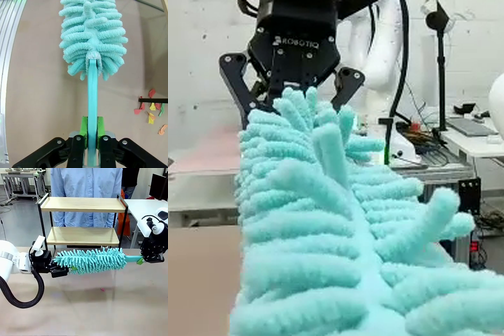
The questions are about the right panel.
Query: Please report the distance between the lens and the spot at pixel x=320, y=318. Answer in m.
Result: approximately 0.08 m
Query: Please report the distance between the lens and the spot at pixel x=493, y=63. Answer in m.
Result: approximately 3.20 m
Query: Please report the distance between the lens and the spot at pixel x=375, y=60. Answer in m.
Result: approximately 1.61 m
